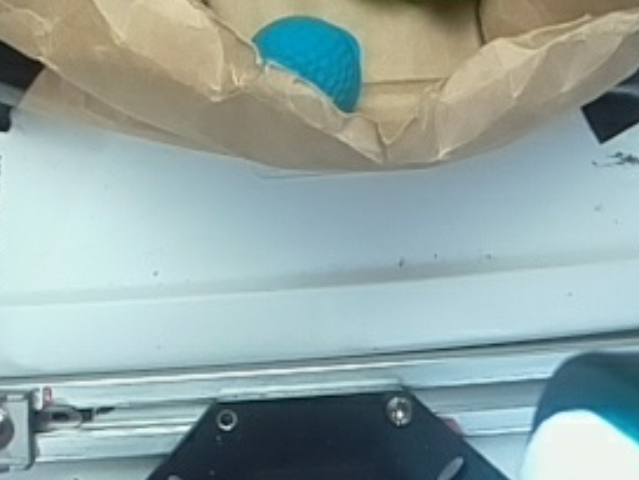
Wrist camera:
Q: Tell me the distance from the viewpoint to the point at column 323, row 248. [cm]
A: 28.9 centimeters
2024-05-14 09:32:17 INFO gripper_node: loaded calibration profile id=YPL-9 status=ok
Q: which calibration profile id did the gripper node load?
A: The gripper node loaded calibration profile YPL-9.
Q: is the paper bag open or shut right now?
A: open
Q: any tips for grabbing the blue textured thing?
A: Come in from above and grip it gently, keeping the fingers clear of the crumpled paper rim.
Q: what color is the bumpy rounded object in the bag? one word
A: Blue
